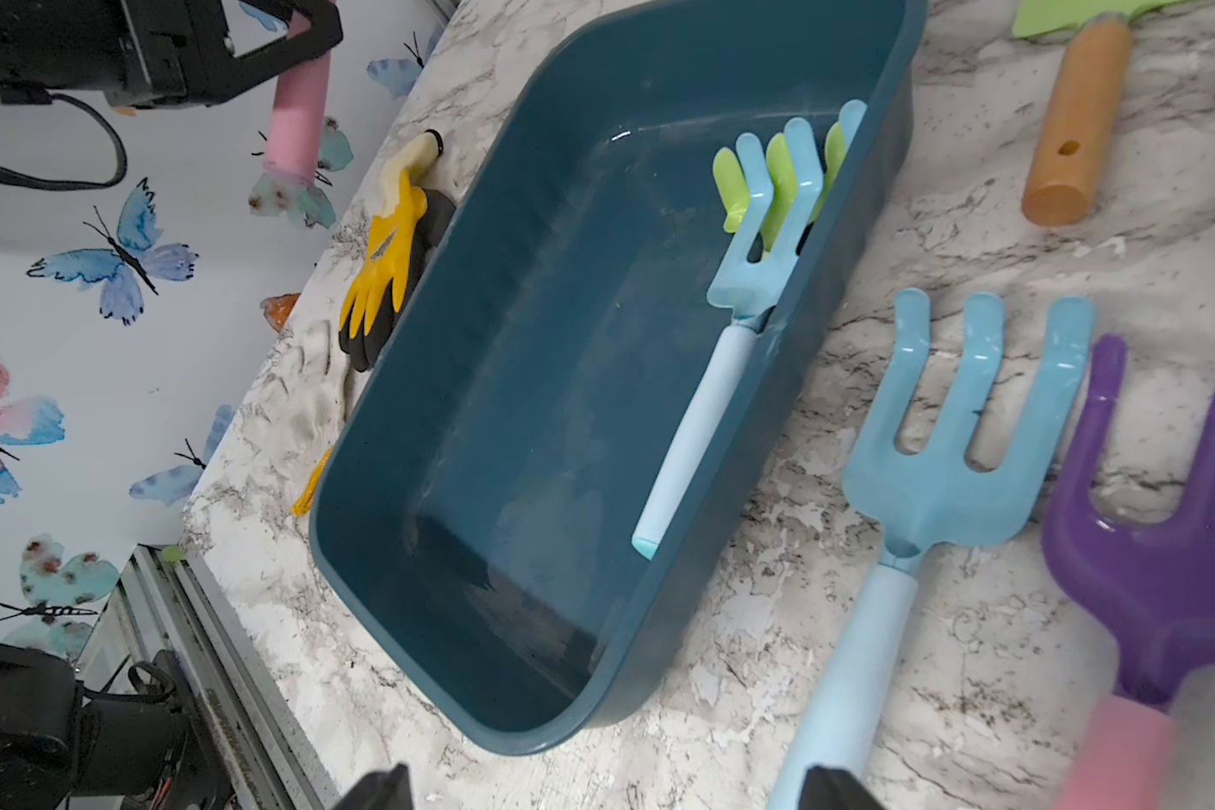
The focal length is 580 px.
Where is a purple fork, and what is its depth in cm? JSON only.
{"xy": [1195, 602], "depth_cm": 17.0}
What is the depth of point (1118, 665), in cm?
18.3
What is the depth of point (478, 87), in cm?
57.4
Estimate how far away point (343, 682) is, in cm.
39.4
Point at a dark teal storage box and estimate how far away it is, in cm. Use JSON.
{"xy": [500, 451], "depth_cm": 37.5}
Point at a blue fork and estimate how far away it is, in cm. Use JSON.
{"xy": [937, 501], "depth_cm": 22.0}
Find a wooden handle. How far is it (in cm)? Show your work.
Position in the image: (1074, 140)
Opposite edges: (1050, 226), (1109, 15)
Apparent size = sqrt((1109 - 1050)**2 + (226 - 15)**2) = 219 px
Actual size ~ 8.9 cm
Depth = focal length * actual size / apparent size = 580 * 8.9 / 219 = 23.6 cm
